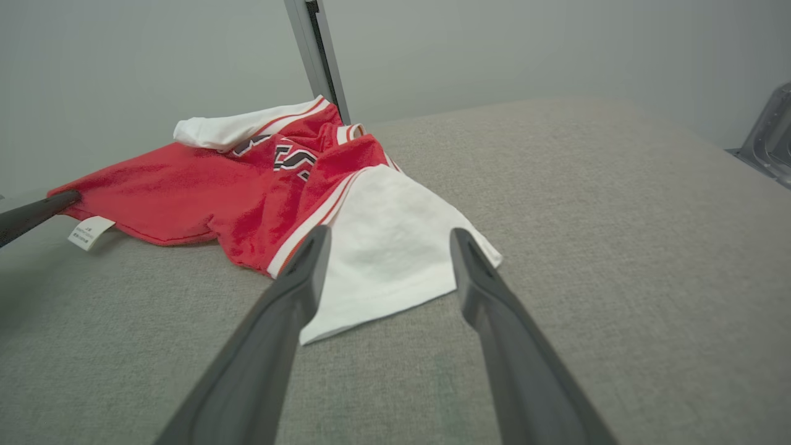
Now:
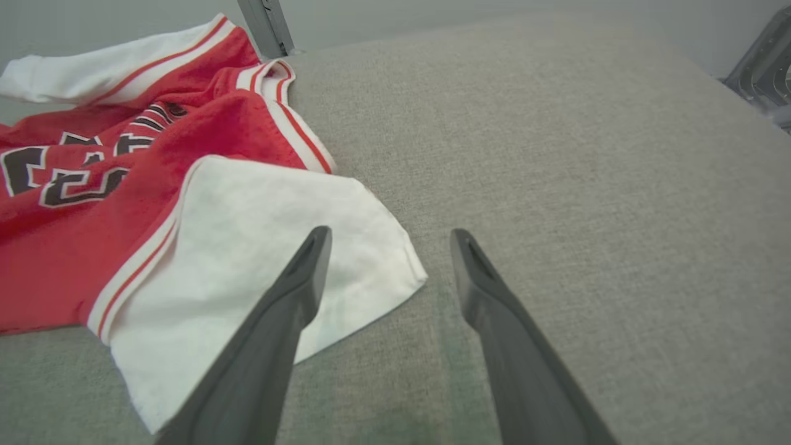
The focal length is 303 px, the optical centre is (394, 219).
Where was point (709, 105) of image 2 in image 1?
[692, 155]
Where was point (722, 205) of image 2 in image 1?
[702, 220]
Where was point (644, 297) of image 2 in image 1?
[639, 278]
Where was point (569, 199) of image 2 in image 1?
[578, 215]
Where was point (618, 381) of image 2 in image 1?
[621, 330]
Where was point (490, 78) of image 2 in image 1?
[514, 139]
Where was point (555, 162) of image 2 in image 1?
[566, 191]
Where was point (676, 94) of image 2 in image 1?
[664, 148]
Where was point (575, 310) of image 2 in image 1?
[585, 284]
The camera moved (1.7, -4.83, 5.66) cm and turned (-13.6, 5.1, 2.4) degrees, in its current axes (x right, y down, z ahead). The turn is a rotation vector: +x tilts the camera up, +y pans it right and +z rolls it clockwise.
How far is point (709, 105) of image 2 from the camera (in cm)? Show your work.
Match in image 1: (692, 155)
Lens distortion: too large to triangulate
Depth: about 19.7 cm
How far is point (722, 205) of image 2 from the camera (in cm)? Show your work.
Match in image 1: (702, 220)
Lens distortion: too large to triangulate
Depth: about 15.1 cm
